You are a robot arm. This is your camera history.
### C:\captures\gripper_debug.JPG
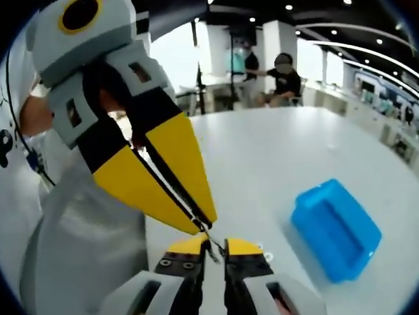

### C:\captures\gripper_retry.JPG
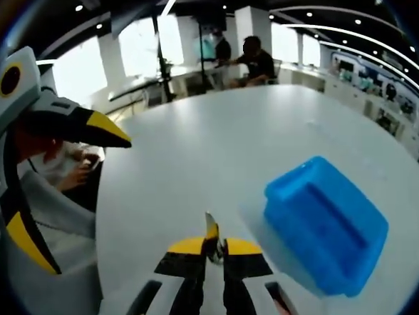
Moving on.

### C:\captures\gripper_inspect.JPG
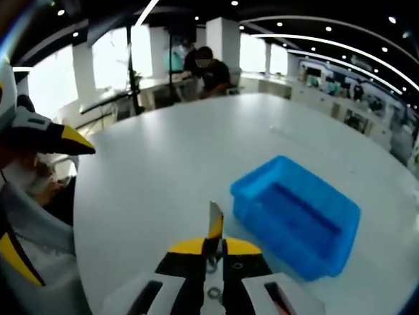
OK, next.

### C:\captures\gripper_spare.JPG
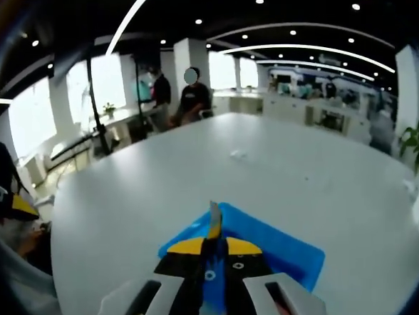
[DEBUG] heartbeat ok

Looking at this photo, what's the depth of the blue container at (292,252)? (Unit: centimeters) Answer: 14.2 centimeters.
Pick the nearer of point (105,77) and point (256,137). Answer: Point (256,137).
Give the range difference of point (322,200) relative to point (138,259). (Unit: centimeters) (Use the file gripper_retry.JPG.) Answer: 3.7 centimeters.
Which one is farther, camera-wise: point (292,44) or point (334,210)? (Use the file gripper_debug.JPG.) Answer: Point (292,44).
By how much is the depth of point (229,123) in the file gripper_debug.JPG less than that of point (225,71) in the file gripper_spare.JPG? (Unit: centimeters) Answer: 381.8 centimeters.
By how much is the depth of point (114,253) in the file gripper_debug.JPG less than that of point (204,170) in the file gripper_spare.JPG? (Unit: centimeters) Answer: 23.4 centimeters.
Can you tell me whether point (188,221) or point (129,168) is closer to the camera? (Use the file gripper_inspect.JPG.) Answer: Point (188,221).
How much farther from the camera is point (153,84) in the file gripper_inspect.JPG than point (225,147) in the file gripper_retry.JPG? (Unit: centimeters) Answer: 153.6 centimeters.
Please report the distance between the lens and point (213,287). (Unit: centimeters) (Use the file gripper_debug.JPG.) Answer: 14.6 centimeters.
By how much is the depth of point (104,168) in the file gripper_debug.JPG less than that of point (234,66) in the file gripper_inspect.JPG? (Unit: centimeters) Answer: 312.9 centimeters.
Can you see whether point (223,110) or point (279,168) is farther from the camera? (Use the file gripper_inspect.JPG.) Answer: Point (223,110).
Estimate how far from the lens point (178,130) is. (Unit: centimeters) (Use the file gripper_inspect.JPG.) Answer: 44.3 centimeters.
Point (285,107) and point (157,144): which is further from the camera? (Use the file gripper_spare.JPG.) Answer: Point (285,107).
